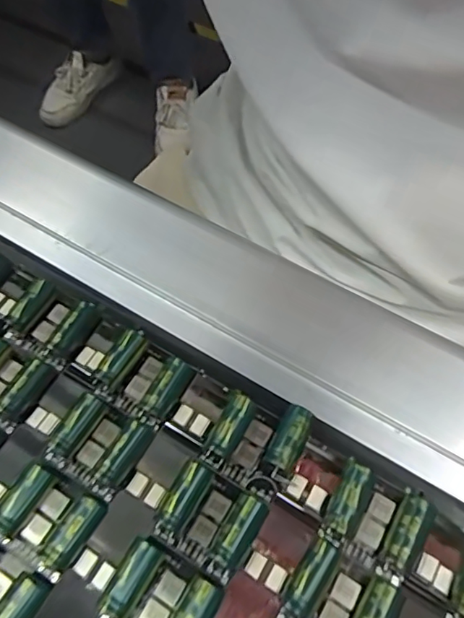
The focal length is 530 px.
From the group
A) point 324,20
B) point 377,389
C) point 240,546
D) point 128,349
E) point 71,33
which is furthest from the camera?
point 71,33

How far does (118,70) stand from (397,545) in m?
1.31

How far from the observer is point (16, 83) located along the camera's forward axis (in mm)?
1072

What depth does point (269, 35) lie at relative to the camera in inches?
10.48

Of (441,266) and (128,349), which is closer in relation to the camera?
(128,349)

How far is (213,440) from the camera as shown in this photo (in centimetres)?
17.1

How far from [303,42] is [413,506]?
22.2cm

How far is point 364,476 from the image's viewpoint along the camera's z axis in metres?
0.17

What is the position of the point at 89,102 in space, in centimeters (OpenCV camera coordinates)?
(-33.5, -49.1, 122.1)

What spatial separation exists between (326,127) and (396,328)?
0.613ft

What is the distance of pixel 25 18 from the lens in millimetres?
1062

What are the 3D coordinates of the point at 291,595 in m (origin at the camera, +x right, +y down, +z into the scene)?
(0.017, 0.080, 0.153)

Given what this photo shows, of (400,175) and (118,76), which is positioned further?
(118,76)

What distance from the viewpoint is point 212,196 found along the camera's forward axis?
394mm

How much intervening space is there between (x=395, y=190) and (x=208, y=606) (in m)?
0.23

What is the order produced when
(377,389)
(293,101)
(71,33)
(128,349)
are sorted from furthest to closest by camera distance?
(71,33), (377,389), (293,101), (128,349)

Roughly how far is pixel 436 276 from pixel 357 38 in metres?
0.14

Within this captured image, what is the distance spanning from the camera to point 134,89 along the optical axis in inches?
48.71

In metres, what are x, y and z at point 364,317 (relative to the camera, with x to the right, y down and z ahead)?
(0.104, 0.005, 0.418)

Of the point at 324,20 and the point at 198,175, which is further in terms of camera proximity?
the point at 198,175

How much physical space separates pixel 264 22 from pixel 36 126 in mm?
1057

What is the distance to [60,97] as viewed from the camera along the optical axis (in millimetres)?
1205

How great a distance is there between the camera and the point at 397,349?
0.41 m
